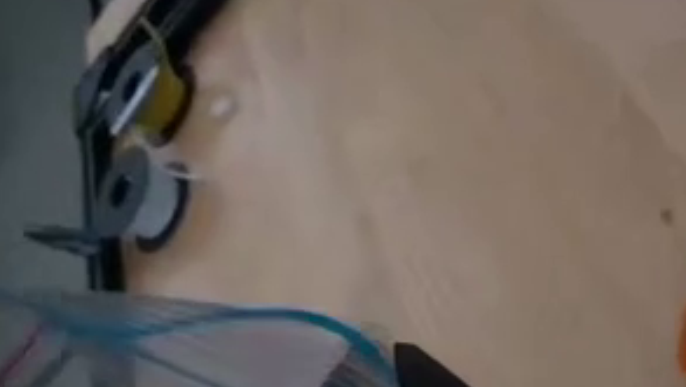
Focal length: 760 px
### What's the depth of the surface at [413, 202] in this frame in inches?
~14.2 inches.

### Tell me the distance from the camera to the surface at [183, 132]. Report lengths in inches.
~21.6 inches.

### Let me know the depth of the surface at [401, 310]. Report lengths in inches.
~13.5 inches.

### Need depth of the surface at [204, 249] from the camera. Report lengths in inches.
~18.8 inches.

### Tell me: the surface at [420, 341] or the surface at [55, 3], which is nearer the camera?
The surface at [420, 341].

